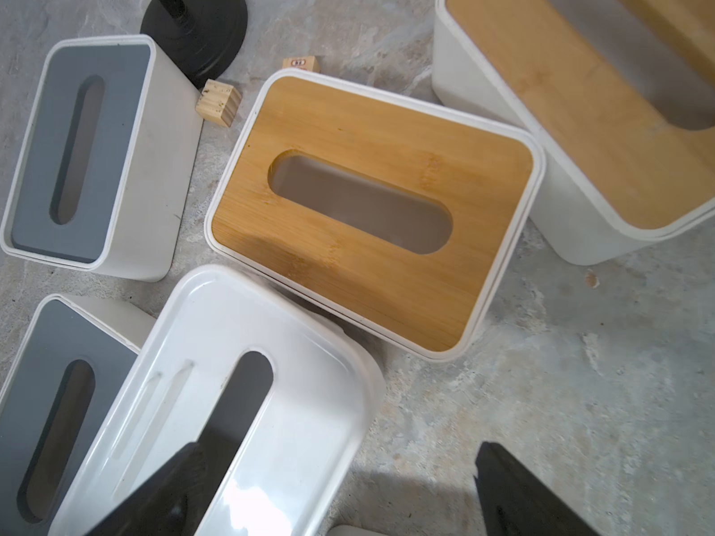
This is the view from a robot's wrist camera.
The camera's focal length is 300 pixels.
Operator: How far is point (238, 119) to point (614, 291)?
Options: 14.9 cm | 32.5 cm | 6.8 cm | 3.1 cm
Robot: 32.5 cm
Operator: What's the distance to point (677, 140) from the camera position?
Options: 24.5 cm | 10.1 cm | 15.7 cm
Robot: 15.7 cm
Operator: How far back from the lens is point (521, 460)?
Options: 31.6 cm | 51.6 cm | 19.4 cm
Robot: 19.4 cm
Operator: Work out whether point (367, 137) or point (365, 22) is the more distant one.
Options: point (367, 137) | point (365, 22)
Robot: point (365, 22)
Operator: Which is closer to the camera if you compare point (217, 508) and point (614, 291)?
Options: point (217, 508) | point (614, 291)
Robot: point (217, 508)
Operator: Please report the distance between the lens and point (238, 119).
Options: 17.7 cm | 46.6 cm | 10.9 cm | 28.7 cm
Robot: 28.7 cm
